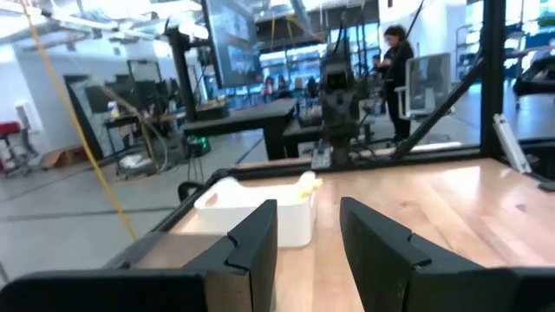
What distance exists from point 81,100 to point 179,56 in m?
4.647

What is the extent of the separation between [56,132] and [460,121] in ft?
22.812

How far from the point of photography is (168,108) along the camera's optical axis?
4964 millimetres

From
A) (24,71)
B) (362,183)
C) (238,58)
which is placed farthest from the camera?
(24,71)

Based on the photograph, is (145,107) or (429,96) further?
(145,107)

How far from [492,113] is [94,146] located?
5615mm

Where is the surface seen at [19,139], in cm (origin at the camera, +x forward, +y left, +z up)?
(506.3, 474.4, 35.9)

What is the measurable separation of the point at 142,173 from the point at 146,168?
4.35 inches

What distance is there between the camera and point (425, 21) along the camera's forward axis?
4.224m

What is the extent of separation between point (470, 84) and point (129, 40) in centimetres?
583.8

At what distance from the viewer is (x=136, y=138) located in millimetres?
5007

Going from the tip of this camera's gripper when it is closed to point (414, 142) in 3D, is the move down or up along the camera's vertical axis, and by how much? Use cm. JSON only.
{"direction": "up", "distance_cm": 5.9}

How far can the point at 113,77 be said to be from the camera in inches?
200.30

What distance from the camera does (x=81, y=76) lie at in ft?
15.930

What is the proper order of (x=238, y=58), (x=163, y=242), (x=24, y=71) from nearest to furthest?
(x=163, y=242) < (x=238, y=58) < (x=24, y=71)

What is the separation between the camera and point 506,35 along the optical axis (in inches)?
23.82

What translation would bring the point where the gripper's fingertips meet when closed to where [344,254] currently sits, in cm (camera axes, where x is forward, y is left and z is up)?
(29.3, -8.3, -11.8)

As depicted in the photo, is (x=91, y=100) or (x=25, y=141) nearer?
(x=91, y=100)

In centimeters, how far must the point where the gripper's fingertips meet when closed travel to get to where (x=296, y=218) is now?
31.7

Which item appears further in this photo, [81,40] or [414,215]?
[81,40]

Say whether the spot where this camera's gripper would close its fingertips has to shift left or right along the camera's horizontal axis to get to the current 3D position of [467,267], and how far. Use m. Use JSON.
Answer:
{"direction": "right", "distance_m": 0.029}

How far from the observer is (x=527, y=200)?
46.5 centimetres

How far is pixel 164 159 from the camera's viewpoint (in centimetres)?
462.3

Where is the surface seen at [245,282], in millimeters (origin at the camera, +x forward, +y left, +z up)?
(57, 7, -25)

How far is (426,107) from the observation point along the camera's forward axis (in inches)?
131.70

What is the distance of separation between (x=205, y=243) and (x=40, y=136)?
21.309 feet

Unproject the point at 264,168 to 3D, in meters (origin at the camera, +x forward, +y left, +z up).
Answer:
(0.836, 0.047, -0.029)
